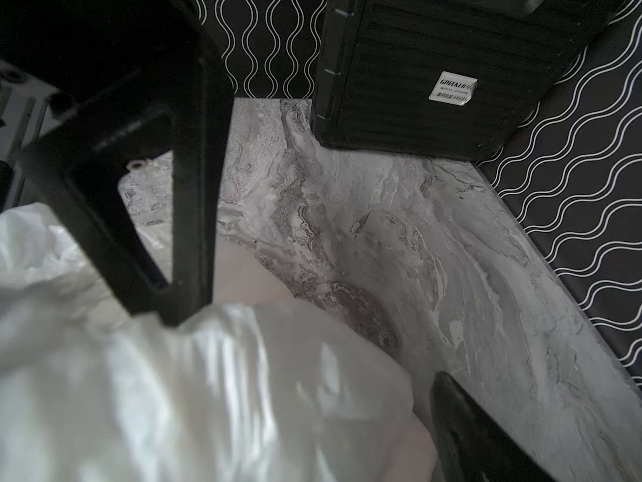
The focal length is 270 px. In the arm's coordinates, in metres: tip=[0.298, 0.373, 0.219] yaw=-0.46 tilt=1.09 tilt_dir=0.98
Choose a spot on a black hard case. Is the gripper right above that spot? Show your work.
Black hard case: pixel (418, 84)
Where the gripper would land: (280, 421)
Error right in the image ≈ 0.142 m
Error up in the image ≈ 0.384 m
Image right, in the arm's axes = (cos(yaw), sin(yaw)) = (cos(-0.46), sin(-0.46)) = (0.896, -0.444)
Image up, in the arm's axes = (-sin(yaw), cos(yaw)) = (0.444, 0.896)
Move = error right × image right + error up × image up = 0.142 × (0.896, -0.444) + 0.384 × (0.444, 0.896) = (0.298, 0.281) m
Target = tip + move = (0.298, 0.373) + (0.298, 0.281) = (0.596, 0.654) m
Distance to move = √(0.298² + 0.281²) = 0.410 m
Lined up (within 0.02 m)? 0.410 ≥ 0.02, so no
